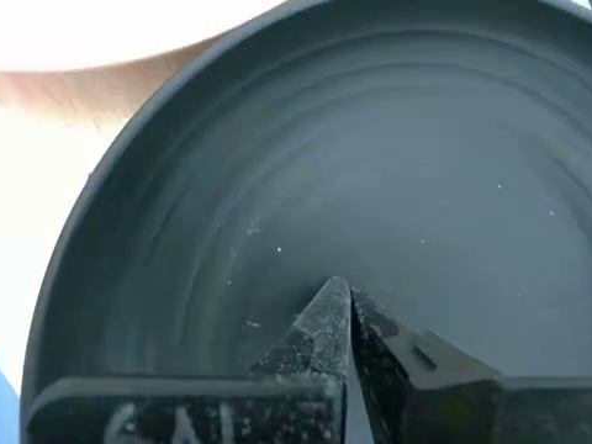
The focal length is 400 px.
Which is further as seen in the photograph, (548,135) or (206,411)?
(548,135)

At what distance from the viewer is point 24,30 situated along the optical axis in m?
0.101

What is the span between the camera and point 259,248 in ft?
0.372

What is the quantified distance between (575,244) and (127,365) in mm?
137

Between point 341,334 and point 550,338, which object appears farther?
point 550,338

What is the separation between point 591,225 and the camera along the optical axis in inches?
4.89

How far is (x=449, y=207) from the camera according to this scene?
0.120 meters

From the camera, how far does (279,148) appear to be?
114 millimetres

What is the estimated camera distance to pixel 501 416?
3.6cm

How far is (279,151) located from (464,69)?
0.196 feet

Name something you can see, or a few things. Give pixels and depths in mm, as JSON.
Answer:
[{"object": "black plate", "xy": [424, 211], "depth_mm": 119}]

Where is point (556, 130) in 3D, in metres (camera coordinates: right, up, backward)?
(0.080, 0.028, -0.121)

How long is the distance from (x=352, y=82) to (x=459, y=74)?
0.033 meters

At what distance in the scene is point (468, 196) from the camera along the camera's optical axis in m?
0.121

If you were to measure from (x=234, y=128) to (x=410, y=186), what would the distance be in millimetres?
54

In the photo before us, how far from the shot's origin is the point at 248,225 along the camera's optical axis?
0.370 ft

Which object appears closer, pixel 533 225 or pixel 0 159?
pixel 0 159

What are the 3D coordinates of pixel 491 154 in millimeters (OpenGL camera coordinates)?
(60, 21, -121)
